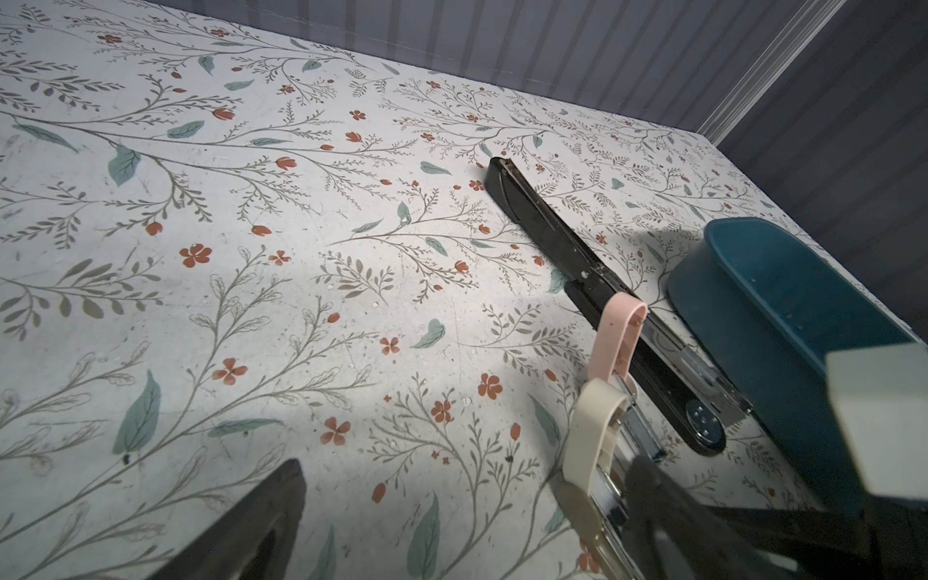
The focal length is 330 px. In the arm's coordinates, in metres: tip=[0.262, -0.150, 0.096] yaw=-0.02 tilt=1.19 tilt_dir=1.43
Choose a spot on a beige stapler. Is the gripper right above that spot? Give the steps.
Beige stapler: pixel (592, 436)
Where the gripper would land: (411, 522)
Offset right in the image: about 0.072 m
Offset up in the image: about 0.025 m
Image right, in the arm's axes = (cos(yaw), sin(yaw)) = (cos(-0.02), sin(-0.02)) = (1.000, -0.020)
Image up, in the arm's axes = (-sin(yaw), cos(yaw)) = (0.020, 1.000)
Move = offset right * image right + offset up * image up = 0.072 * (1.000, -0.020) + 0.025 * (0.020, 1.000) = (0.072, 0.024) m
New position = tip + move = (0.262, -0.150) + (0.072, 0.024) = (0.334, -0.126) m
Length of the move = sqrt(0.072^2 + 0.024^2) = 0.076 m
Lined up (within 0.02 m)? 0.076 >= 0.02, so no
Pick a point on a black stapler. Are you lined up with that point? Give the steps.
Black stapler: pixel (567, 252)
Where the gripper would land: (411, 522)
Offset right in the image: about 0.112 m
Offset up in the image: about 0.180 m
Image right, in the arm's axes = (cos(yaw), sin(yaw)) = (cos(-0.02), sin(-0.02)) = (1.000, -0.020)
Image up, in the arm's axes = (-sin(yaw), cos(yaw)) = (0.020, 1.000)
Move = offset right * image right + offset up * image up = 0.112 * (1.000, -0.020) + 0.180 * (0.020, 1.000) = (0.116, 0.178) m
New position = tip + move = (0.262, -0.150) + (0.116, 0.178) = (0.378, 0.028) m
Length of the move = sqrt(0.116^2 + 0.178^2) = 0.212 m
Lined up (within 0.02 m)? 0.212 >= 0.02, so no
